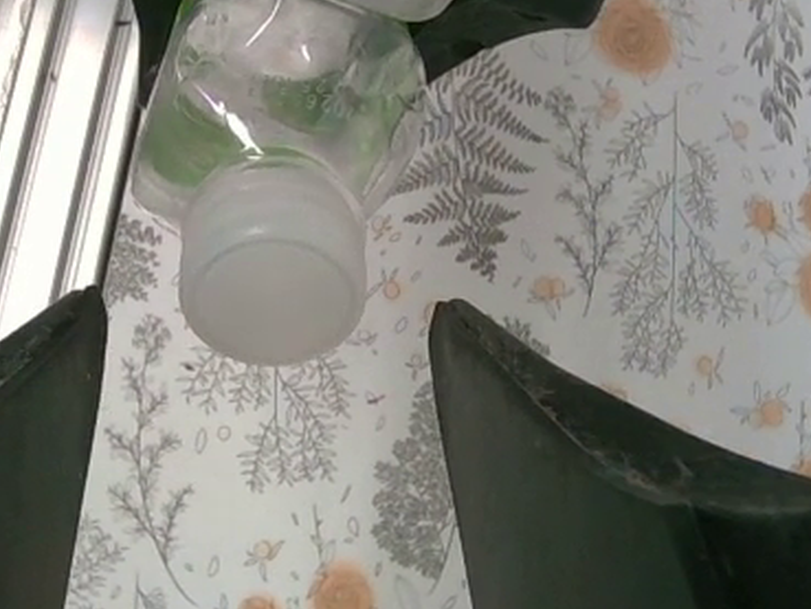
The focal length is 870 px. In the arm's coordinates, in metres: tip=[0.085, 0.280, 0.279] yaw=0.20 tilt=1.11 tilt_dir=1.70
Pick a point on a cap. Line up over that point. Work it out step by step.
Cap: pixel (269, 231)
Going straight down, the gripper lands at: (266, 316)
Error right in the image ≈ -0.002 m
Error up in the image ≈ 0.012 m
Image right, in the arm's axes = (cos(yaw), sin(yaw)) = (cos(0.20), sin(0.20)) = (0.980, 0.199)
Image up, in the arm's axes = (-sin(yaw), cos(yaw)) = (-0.199, 0.980)
Move = error right × image right + error up × image up = -0.002 × (0.980, 0.199) + 0.012 × (-0.199, 0.980) = (-0.004, 0.011) m
New position = tip + move = (0.085, 0.280) + (-0.004, 0.011) = (0.081, 0.291) m
Distance to move = √((-0.004)² + 0.011²) = 0.012 m
Lined up already (within 0.02 m)? 0.012 < 0.02, so yes
